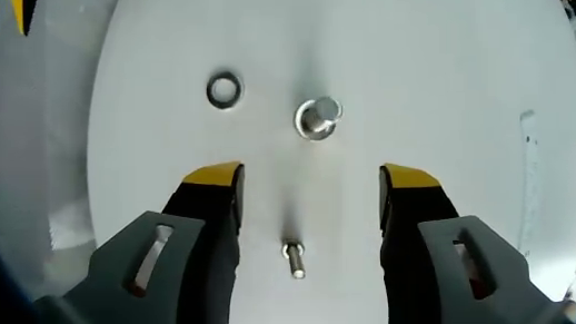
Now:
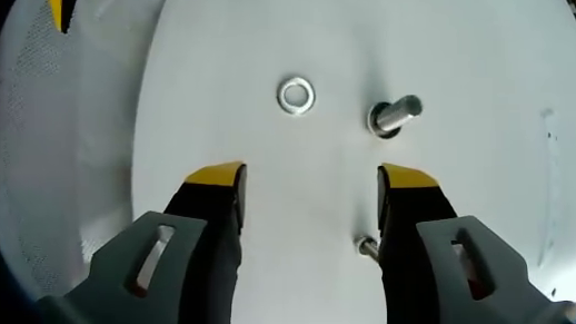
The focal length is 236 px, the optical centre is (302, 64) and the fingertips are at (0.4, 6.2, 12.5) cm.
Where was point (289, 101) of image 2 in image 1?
[218, 97]
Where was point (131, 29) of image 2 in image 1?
[90, 25]
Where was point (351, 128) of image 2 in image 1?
[281, 127]
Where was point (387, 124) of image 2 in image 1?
[314, 125]
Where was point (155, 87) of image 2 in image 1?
[106, 82]
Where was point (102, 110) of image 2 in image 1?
[64, 105]
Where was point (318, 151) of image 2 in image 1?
[245, 150]
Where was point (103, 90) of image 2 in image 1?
[65, 86]
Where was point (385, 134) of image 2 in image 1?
[315, 134]
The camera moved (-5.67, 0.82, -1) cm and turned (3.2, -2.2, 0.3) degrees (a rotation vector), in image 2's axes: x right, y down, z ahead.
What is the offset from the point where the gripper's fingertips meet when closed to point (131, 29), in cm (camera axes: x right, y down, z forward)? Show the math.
Same point in image 1: (90, 25)
Lens distortion: too large to triangulate
Depth by eye ≈ 22.9 cm
Right of the camera ≈ -20.7 cm
Down from the camera ≈ -4.2 cm
Offset = (right, down, depth) - fingertips = (-20.7, -4.2, 22.9) - (0.4, 6.2, 12.5) = (-21.1, -10.4, 10.4) cm
If I closed now, would that point be between the fingertips? no
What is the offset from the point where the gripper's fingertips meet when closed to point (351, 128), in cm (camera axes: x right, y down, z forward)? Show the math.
Same point in image 1: (281, 127)
Lens distortion: small
Without the rotation = (281, 127) rotated by (-3.2, 2.2, -0.3) degrees = (290, 141)
Parallax in x = 290 - 351 = -61 px
Pixels from centre = 290 - 302 = -12 px
Depth = (focal length · move right - pixels from centre · move ahead) / parallax = (236 · (-5.67) - (-12) · (-1)) / (-61) = (-1338.12 - 12) / (-61) = -1350.12 / (-61) = 22.1 cm
Right of the camera ≈ 4.8 cm
Down from the camera ≈ 6.3 cm
Offset = (right, down, depth) - fingertips = (4.8, 6.3, 22.1) - (0.4, 6.2, 12.5) = (4.4, 0.1, 9.6) cm
If I closed now, would that point be between the fingertips? no
